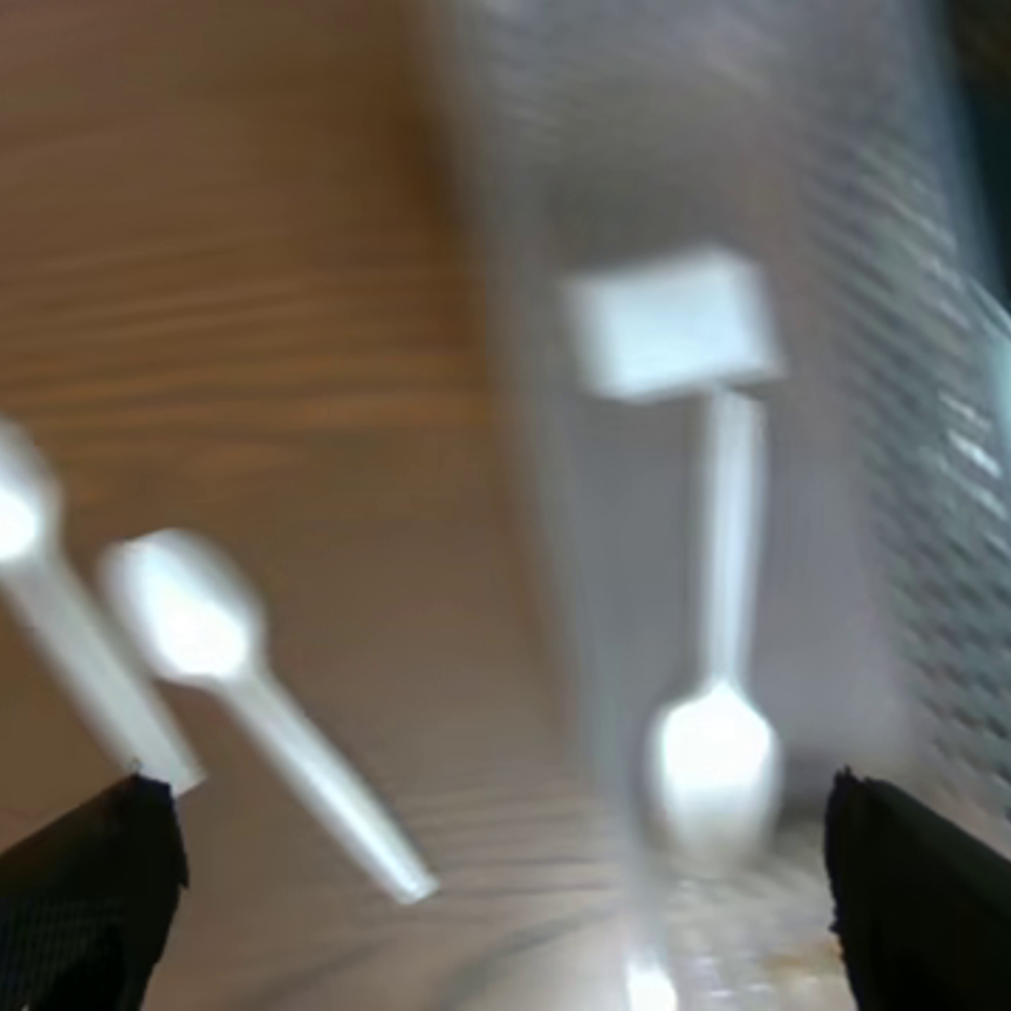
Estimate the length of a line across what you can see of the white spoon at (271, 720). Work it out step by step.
Real span ≈ 16.7 cm
Endpoints: (136, 540), (407, 902)
Span in pixels = √((407 − 136)² + (902 − 540)²) = 452 px
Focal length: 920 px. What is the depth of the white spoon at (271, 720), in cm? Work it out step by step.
Distance = focal length × real span / span in pixels = 920 × 16.7 / 452 = 34.0 cm
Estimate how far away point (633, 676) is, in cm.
33.3
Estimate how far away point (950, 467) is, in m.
0.330
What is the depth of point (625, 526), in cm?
33.6
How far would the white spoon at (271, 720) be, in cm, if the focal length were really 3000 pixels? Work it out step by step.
Distance = focal length × real span / span in pixels = 3000 × 16.7 / 452 = 110.8 cm
